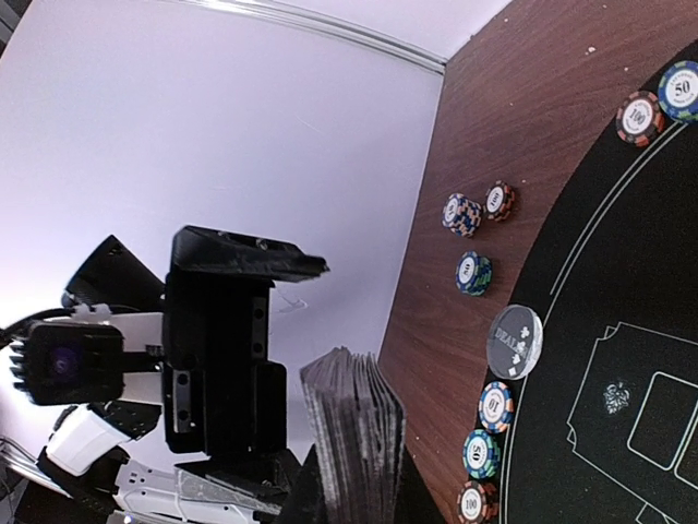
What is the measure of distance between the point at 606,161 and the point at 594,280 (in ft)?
0.28

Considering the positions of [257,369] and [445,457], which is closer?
[257,369]

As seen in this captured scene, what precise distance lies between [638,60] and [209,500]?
381mm

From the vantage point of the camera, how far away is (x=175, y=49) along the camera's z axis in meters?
0.55

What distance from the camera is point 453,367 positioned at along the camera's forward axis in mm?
361

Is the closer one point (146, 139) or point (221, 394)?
point (221, 394)

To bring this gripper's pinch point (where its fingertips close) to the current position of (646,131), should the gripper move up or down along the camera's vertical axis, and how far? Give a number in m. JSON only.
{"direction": "up", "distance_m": 0.136}

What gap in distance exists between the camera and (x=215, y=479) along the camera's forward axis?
0.13 metres

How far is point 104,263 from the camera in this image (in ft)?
0.68

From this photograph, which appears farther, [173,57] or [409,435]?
[173,57]

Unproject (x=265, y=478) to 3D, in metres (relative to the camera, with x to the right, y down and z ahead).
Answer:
(-0.044, 0.110, 0.160)

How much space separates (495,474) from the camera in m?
0.24

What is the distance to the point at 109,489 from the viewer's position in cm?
32.8

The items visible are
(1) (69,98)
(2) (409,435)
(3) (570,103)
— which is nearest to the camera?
(3) (570,103)

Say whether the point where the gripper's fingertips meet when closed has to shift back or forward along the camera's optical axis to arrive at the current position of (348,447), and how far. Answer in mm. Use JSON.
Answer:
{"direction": "back", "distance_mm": 30}

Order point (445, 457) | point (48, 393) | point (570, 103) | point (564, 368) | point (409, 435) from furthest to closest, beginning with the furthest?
1. point (409, 435)
2. point (445, 457)
3. point (570, 103)
4. point (564, 368)
5. point (48, 393)

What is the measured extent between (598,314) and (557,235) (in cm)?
7.9

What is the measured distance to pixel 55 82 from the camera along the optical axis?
49.0 centimetres

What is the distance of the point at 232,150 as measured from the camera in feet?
1.91

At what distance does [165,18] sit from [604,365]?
2.669 ft

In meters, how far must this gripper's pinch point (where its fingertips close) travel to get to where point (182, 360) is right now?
0.11

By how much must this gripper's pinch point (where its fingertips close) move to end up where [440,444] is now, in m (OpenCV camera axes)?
(0.086, 0.135, 0.246)

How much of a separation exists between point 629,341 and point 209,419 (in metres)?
0.24

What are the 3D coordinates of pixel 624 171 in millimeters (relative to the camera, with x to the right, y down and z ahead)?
(182, -59, 200)

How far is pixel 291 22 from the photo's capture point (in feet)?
1.94

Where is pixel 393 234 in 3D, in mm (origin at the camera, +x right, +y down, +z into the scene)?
(67, -42, 637)

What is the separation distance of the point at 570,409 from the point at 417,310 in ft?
0.97
